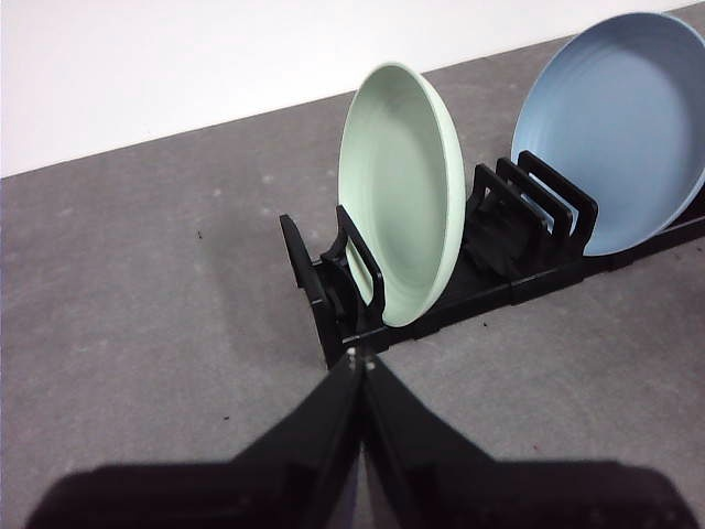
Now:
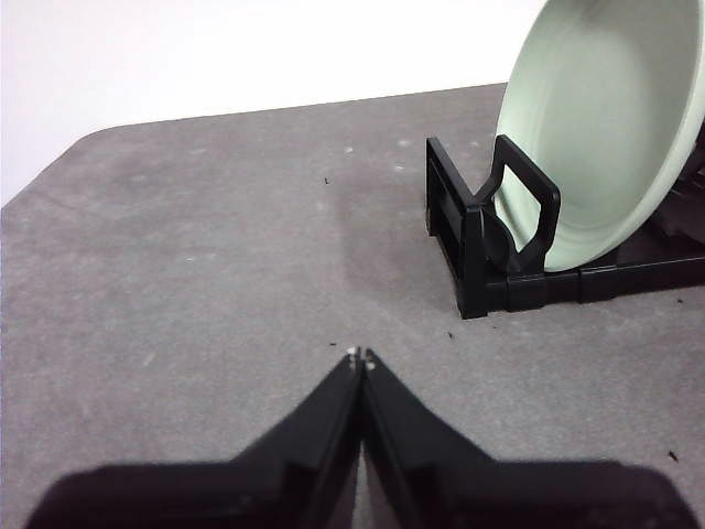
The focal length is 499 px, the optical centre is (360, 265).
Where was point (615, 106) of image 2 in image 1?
[415, 191]
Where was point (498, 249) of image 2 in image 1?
[348, 305]
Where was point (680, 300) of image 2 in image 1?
[485, 324]
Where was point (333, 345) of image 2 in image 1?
[227, 419]
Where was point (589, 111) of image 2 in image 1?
[400, 189]
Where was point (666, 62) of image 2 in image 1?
[440, 172]
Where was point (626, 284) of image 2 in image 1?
[446, 319]
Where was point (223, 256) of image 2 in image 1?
[115, 341]
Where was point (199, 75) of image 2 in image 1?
[49, 124]
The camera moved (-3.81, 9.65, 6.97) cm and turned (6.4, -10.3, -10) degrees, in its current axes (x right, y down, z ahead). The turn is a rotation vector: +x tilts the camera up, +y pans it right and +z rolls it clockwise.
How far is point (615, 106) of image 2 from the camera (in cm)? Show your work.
In image 1: (415, 191)
Lens distortion: small
Without the rotation = (415, 191) rotated by (-6.4, 10.3, 10) degrees = (515, 264)
Disparity in y = 264 - 106 = 158 px
Pixels from centre = 264 - 265 = -1 px
Depth = (focal length * move down - pixels from centre * move ahead) / disparity = (499 * 9.65 - (-1) * 6.97) / 158 = (4815.35 - (-6.97)) / 158 = 4822.32 / 158 = 30.5 cm
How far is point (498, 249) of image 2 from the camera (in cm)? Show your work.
In image 1: (348, 305)
Lens distortion: small
Without the rotation = (348, 305) rotated by (-6.4, 10.3, 10) degrees = (427, 368)
Disparity in y = 368 - 249 = 119 px
Pixels from centre = 368 - 265 = 103 px
Depth = (focal length * move down - pixels from centre * move ahead) / disparity = (499 * 9.65 - 103 * 6.97) / 119 = (4815.35 - 717.91) / 119 = 4097.44 / 119 = 34.4 cm
